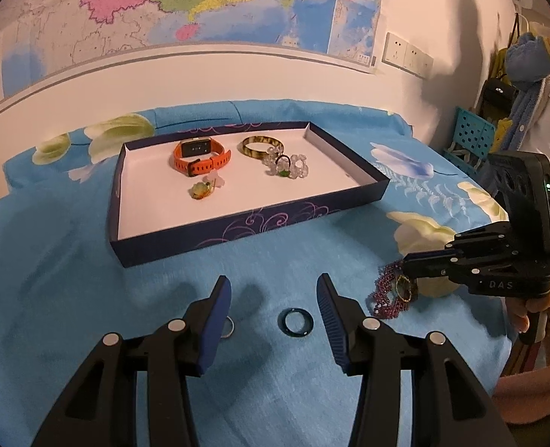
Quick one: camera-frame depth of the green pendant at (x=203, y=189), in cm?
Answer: I'd say 22.6cm.
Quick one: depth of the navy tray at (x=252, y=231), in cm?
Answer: I'd say 20.0cm.
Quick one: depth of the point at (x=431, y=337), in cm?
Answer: I'd say 6.2cm.
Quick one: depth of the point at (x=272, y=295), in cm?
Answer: I'd say 16.4cm.
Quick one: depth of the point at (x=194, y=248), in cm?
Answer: I'd say 18.1cm.
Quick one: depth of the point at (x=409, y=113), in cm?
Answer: I'd say 59.0cm.
